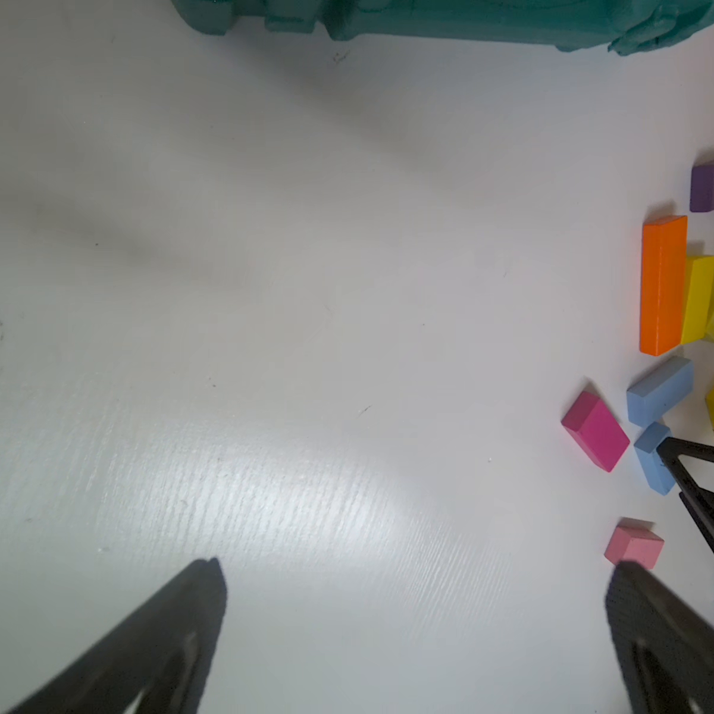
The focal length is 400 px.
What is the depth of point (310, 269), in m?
0.177
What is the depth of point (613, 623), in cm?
9.4
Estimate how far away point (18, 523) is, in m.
0.150
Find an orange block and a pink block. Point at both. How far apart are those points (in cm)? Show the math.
Orange block: at (665, 234), depth ≈ 26.5 cm
Pink block: at (590, 422), depth ≈ 27.6 cm
Gap in the image plane ≈ 12.7 cm
Depth gap = 27.6 - 26.5 = 1.1 cm
Total distance = sqrt(gap in the image plane^2 + depth gap^2) = sqrt(12.7^2 + 1.1^2) = 12.7 cm
